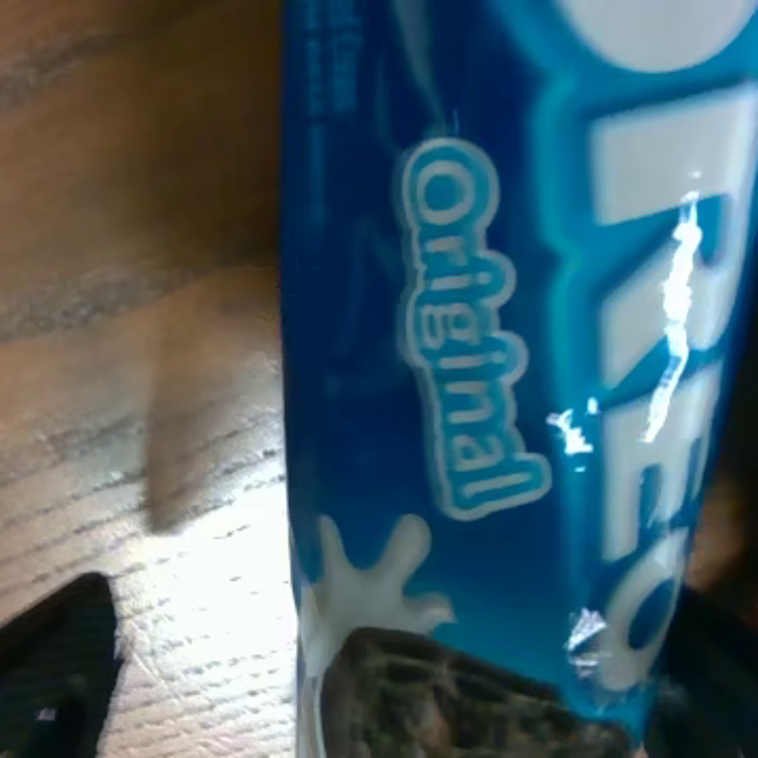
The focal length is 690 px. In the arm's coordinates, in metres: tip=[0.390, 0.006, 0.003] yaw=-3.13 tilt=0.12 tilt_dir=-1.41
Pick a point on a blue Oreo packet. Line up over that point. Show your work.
Blue Oreo packet: pixel (527, 140)
Where the gripper would land: (358, 626)
Error right in the picture ≈ 0.015 m
Error up in the picture ≈ 0.064 m
Picture right, in the arm's axes = (cos(yaw), sin(yaw)) = (cos(-3.13), sin(-3.13)) = (-1.000, -0.012)
Picture up, in the arm's axes = (-sin(yaw), cos(yaw)) = (0.012, -1.000)
Move = error right * picture right + error up * picture up = 0.015 * (-1.000, -0.012) + 0.064 * (0.012, -1.000) = (-0.014, -0.064) m
New position = tip + move = (0.390, 0.006) + (-0.014, -0.064) = (0.376, -0.058) m
Length of the move = sqrt((-0.014)^2 + (-0.064)^2) = 0.066 m
Lined up before moving (within 0.02 m)? 0.066 >= 0.02, so no
